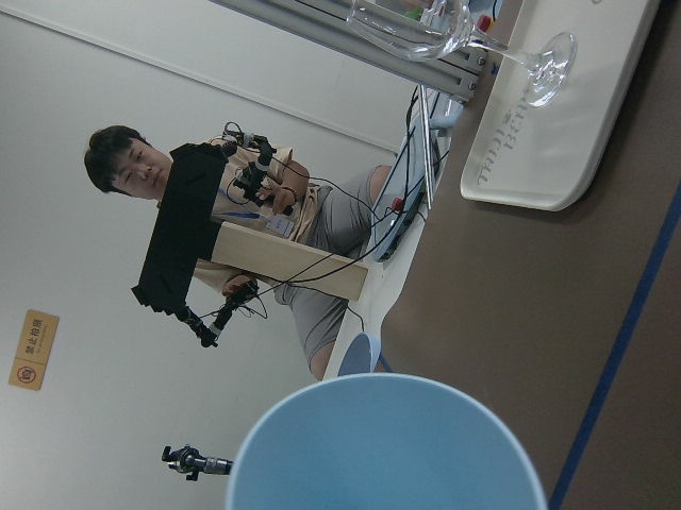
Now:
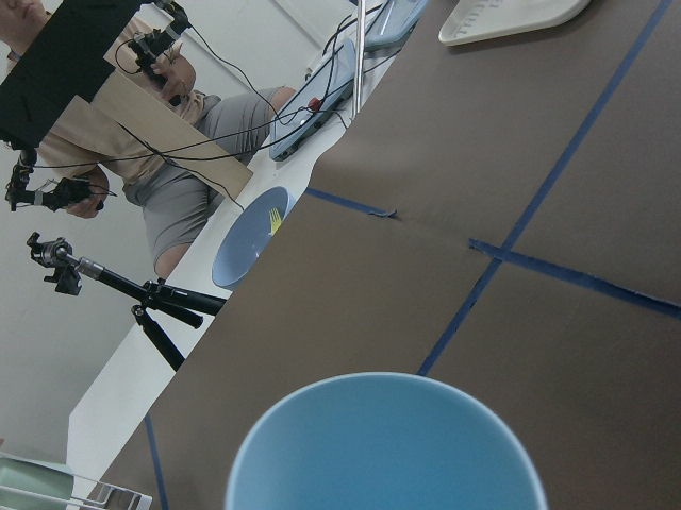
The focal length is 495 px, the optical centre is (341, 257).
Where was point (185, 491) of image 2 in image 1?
out of view
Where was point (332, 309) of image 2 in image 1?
out of view
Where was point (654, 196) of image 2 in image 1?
out of view
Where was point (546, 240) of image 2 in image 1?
out of view
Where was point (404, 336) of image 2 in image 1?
out of view
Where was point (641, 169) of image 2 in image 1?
out of view
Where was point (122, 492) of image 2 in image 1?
out of view
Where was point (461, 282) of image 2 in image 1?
out of view
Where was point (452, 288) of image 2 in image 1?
out of view
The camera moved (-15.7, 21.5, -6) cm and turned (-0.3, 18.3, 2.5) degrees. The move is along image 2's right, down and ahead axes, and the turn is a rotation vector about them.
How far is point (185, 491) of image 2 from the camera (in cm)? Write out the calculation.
Match in image 1: out of view, so can't triangulate
Depth by eye ≈ 52.7 cm
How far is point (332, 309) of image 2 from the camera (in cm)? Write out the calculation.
Match in image 1: out of view, so can't triangulate
Depth by eye ≈ 51.2 cm
